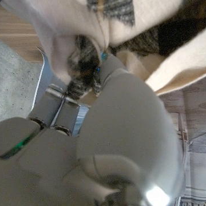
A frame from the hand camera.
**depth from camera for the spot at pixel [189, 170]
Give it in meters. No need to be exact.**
0.33 meters from the camera.

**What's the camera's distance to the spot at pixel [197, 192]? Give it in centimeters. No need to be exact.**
I'd say 32 centimeters.

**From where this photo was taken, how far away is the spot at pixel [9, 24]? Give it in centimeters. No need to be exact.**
The depth is 36 centimeters.

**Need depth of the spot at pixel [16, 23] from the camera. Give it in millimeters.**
It's about 354 millimeters away.

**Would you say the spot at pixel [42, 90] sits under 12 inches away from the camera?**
nope

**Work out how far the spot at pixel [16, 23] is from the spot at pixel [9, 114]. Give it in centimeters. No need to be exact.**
approx 31 centimeters

